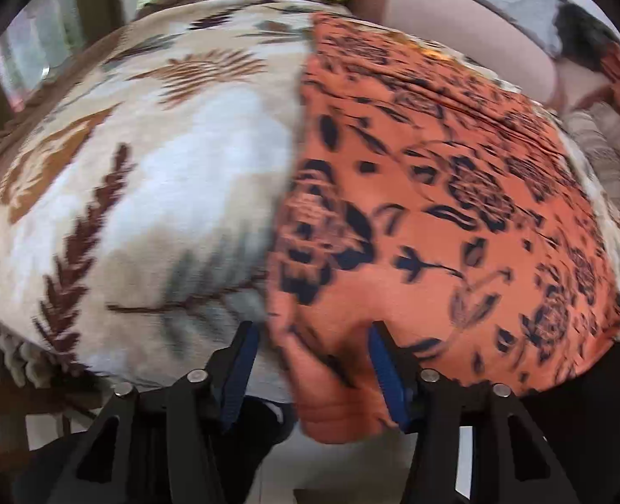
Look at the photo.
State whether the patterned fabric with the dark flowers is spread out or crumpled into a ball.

It is spread out, lying mostly flat.

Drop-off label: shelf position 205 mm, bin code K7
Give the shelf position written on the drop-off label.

The shelf position is 205 mm.

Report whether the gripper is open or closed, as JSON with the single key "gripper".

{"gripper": "open"}

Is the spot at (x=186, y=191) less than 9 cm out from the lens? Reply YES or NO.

NO

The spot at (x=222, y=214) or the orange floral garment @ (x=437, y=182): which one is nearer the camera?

The spot at (x=222, y=214)

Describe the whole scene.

An orange cloth with a dark floral pattern is laid over a cream covering decorated with leaves and fern-like fronds. Two dark gripper fingers with blue inner tips reach in from the bottom of the view, close to the cloth's near edge. Pinkish upholstery and some other fabrics are visible in the background at the top right.

